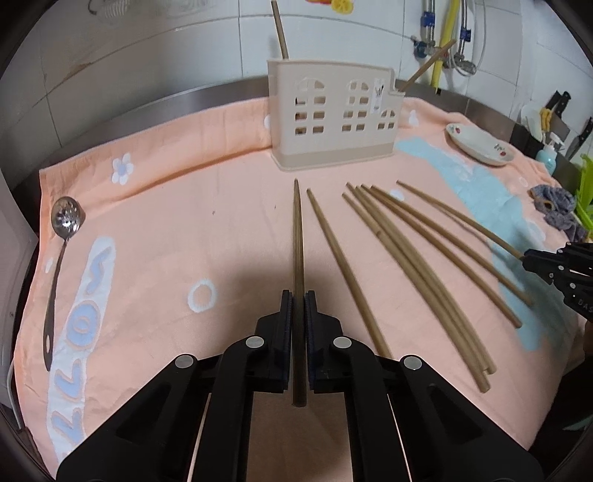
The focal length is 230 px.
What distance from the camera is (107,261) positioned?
0.597ft

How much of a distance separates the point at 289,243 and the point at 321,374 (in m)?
0.140

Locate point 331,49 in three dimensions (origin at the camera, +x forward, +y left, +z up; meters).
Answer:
(0.288, -0.055, 0.328)

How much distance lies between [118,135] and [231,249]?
257 mm

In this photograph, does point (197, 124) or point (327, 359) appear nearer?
point (327, 359)

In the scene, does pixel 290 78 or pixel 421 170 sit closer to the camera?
pixel 290 78

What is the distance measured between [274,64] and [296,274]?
21.9cm

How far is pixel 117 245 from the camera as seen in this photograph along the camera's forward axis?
19.8cm

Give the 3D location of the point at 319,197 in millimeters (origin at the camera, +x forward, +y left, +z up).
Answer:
(246, -22, 47)

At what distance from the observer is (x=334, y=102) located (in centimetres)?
23.4

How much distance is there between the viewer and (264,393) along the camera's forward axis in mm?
114

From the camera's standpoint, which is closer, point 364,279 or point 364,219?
point 364,279

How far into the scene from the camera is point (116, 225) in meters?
0.220

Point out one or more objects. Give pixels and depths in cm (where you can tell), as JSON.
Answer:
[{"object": "slotted metal spoon", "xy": [61, 256]}, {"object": "wooden chopstick", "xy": [297, 237], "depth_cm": 20.1}, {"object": "beige utensil holder", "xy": [334, 119], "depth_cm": 25.1}]

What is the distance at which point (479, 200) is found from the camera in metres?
0.256

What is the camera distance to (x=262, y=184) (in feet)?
0.865

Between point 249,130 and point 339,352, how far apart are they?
1.024 ft

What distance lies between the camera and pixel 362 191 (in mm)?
251
